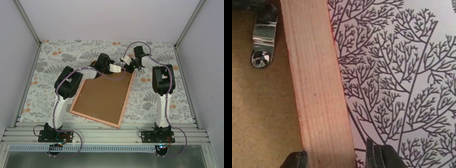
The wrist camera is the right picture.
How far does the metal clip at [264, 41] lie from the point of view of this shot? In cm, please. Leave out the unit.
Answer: 10.5
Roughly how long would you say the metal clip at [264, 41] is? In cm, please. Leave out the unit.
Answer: 2.2
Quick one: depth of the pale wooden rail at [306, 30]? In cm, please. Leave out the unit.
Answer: 9.6
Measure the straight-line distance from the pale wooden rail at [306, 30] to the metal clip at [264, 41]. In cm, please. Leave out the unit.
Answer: 1.8
